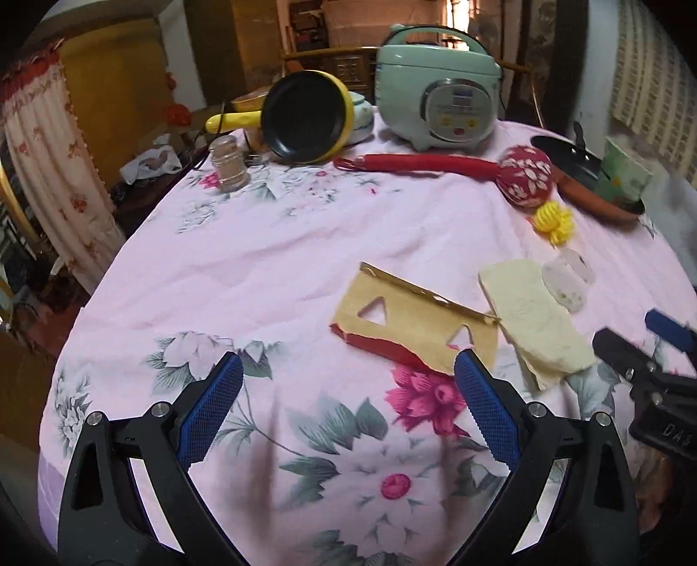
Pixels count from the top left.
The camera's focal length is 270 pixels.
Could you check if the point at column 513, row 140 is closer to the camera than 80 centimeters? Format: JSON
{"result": true}
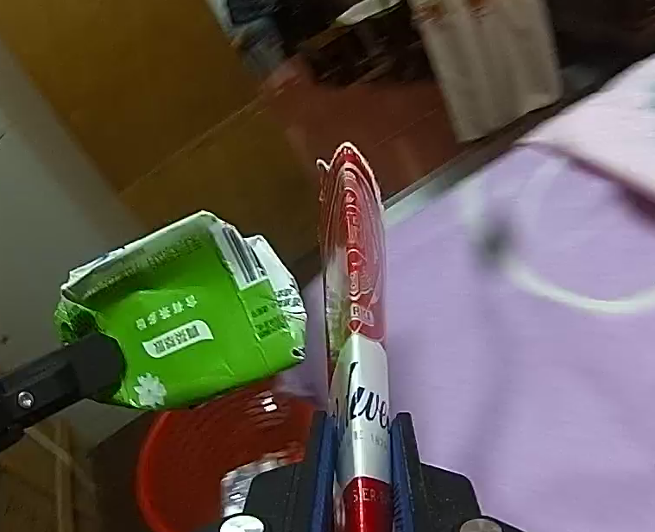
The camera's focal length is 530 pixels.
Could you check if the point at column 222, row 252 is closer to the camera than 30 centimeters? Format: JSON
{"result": true}
